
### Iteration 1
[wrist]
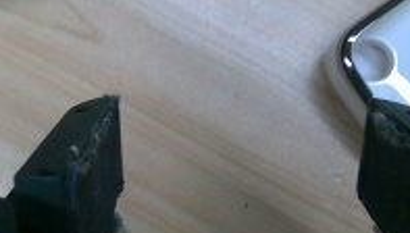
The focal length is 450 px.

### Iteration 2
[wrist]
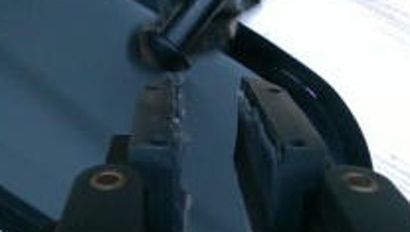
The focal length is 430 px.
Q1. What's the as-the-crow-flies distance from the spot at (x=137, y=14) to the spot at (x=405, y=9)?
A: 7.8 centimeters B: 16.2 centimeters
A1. B

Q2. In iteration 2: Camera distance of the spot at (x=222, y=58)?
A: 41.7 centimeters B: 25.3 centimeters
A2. B

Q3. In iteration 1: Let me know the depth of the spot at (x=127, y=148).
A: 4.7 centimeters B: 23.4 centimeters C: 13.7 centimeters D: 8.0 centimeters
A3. C

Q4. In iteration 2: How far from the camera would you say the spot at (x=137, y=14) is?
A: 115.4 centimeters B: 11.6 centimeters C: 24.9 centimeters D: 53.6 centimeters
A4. C

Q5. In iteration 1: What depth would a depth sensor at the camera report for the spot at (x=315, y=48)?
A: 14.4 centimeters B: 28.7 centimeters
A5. A

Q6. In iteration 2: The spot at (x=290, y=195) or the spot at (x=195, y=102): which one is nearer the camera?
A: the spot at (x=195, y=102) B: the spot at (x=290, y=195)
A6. B

